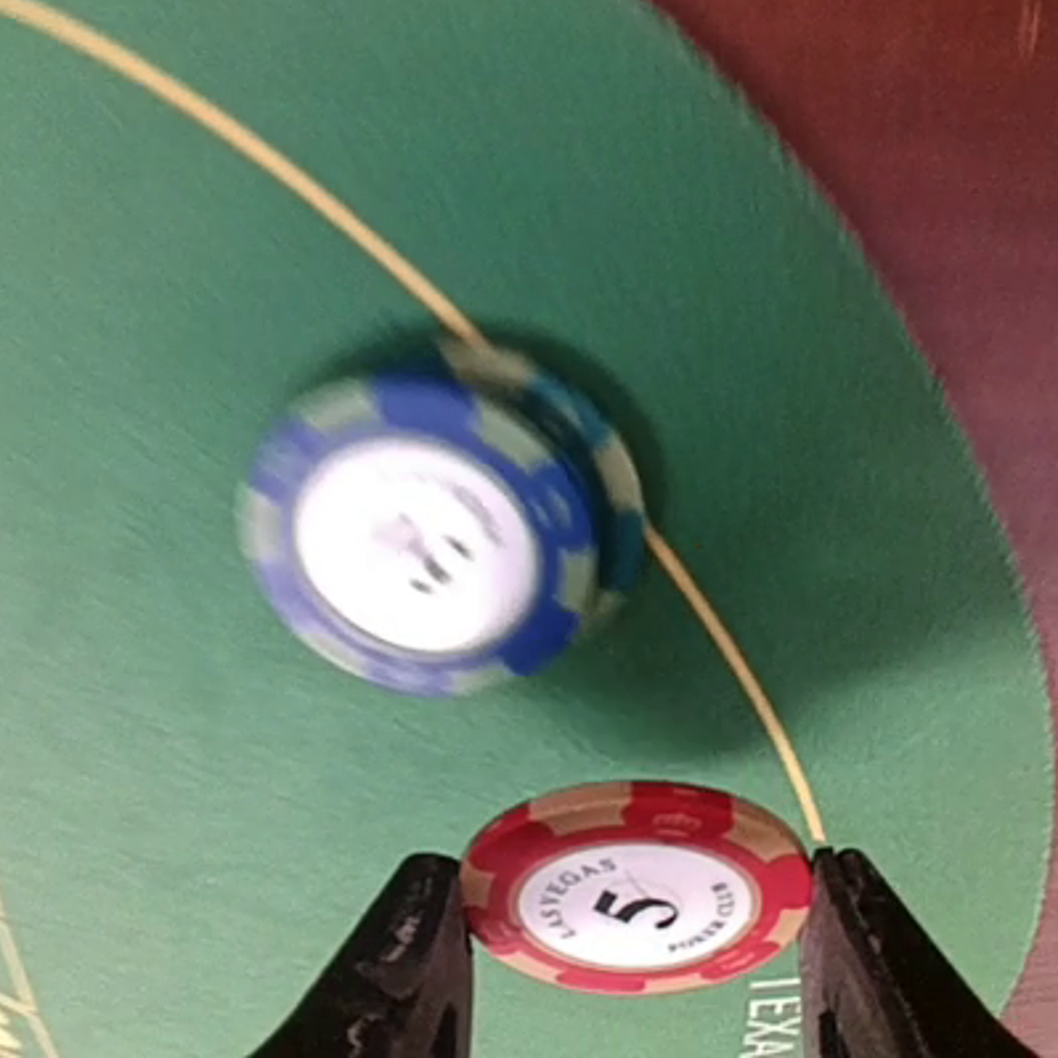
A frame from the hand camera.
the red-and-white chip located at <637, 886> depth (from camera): 8 cm
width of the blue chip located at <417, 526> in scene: 4 cm
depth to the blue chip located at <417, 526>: 9 cm
